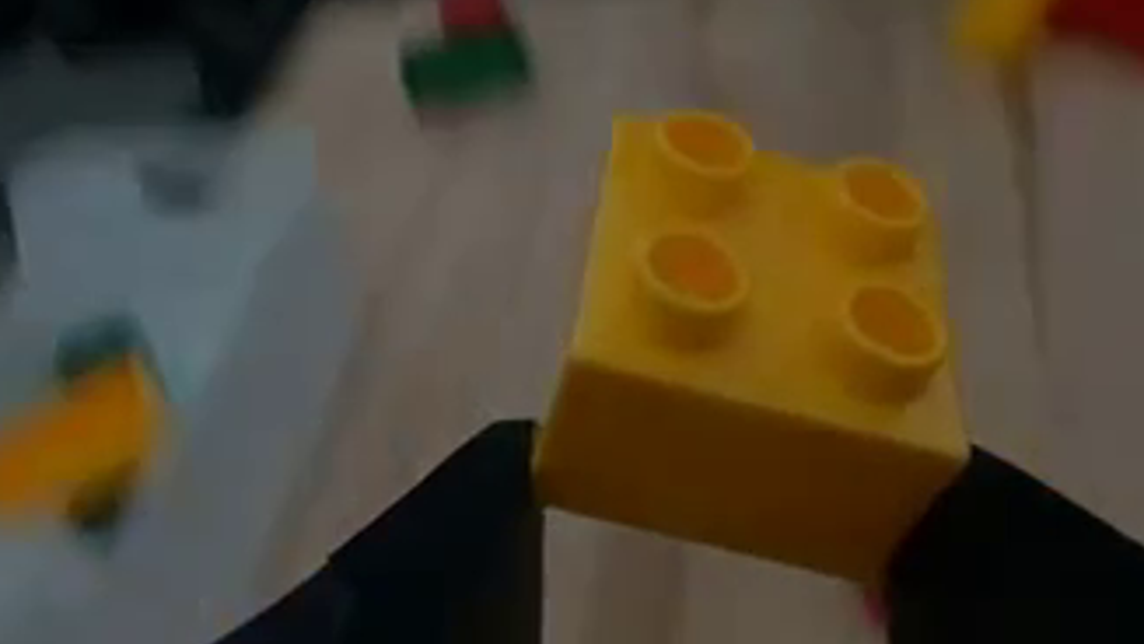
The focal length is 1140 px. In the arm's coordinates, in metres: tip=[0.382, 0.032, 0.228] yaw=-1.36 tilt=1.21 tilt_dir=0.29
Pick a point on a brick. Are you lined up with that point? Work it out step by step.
Brick: at (760, 337)
Going straight down, the gripper lands at: (724, 483)
Offset right in the picture ~ 0.006 m
Offset up in the picture ~ -0.006 m, ignoring height (the point only appears above the landing spot because of the viewpoint)
Picture right, in the arm's axes = (cos(yaw), sin(yaw)) = (cos(-1.36), sin(-1.36)) = (0.209, -0.978)
Picture up, in the arm's axes = (-sin(yaw), cos(yaw)) = (0.978, 0.209)
Move = offset right * picture right + offset up * picture up = 0.006 * (0.209, -0.978) + (-0.006) * (0.978, 0.209) = (-0.005, -0.007) m
Goal = tip + move = (0.382, 0.032) + (-0.005, -0.007) = (0.377, 0.025) m
Length of the move = sqrt((-0.005)**2 + (-0.007)**2) = 0.009 m
Lined up (within 0.02 m)? 0.009 < 0.02, so yes
